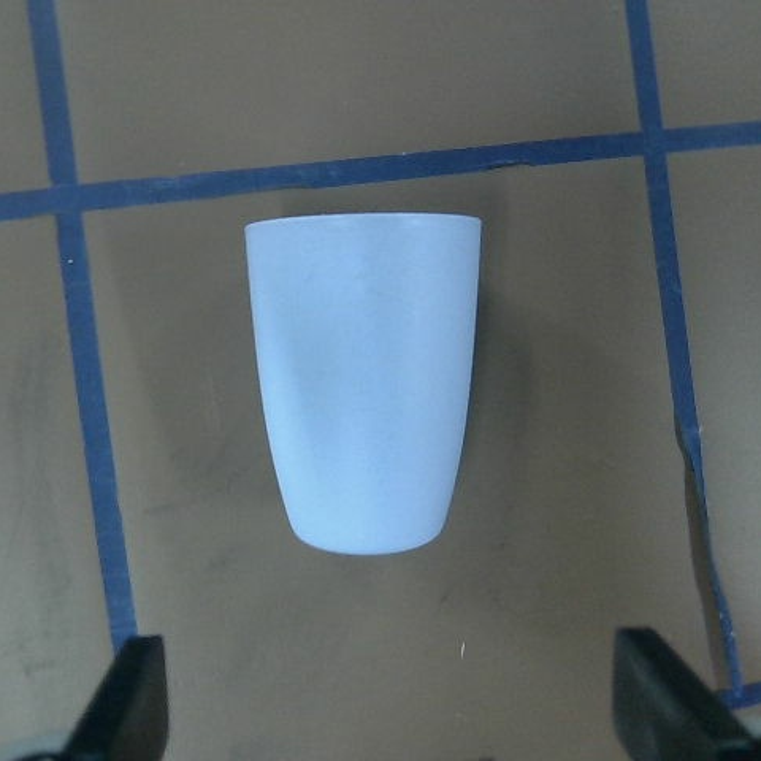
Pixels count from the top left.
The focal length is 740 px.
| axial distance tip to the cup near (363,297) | 0.06 metres. |
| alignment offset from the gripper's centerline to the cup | 0.00 metres left, 0.08 metres up. |
